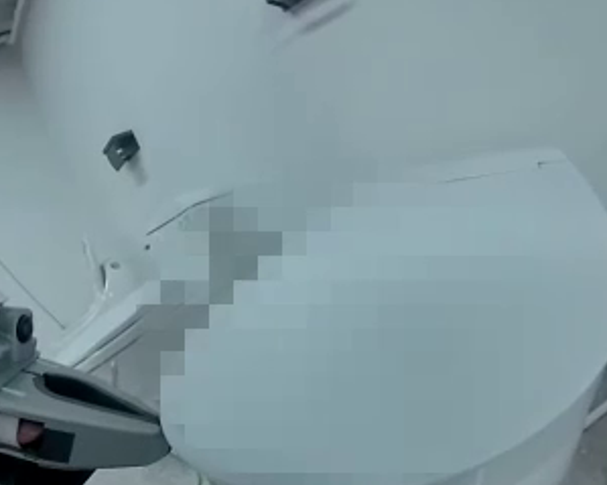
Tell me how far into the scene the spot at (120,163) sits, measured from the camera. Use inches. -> Approx. 57 inches
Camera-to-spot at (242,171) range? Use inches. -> Approx. 45 inches
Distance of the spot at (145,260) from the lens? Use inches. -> Approx. 76 inches
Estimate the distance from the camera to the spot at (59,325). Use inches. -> Approx. 74 inches
